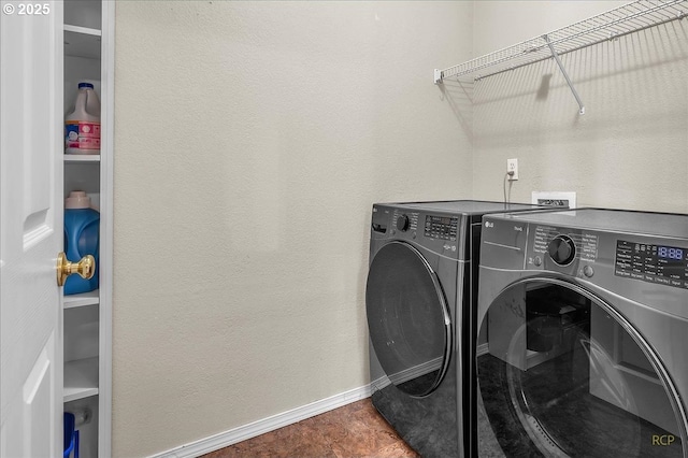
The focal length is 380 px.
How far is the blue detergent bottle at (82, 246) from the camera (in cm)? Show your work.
Opposite edges: (81, 190), (81, 293)
Real span ≈ 37.0 cm
Span in the image = 293 − 190 = 103 px
Depth = focal length × real span / span in the image = 380 × 37.0 / 103 = 136.5 cm
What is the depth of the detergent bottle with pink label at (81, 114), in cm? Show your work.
Opposite edges: (82, 81), (82, 154)
Real span ≈ 25.8 cm
Span in the image = 154 − 81 = 73 px
Depth = focal length × real span / span in the image = 380 × 25.8 / 73 = 134.3 cm
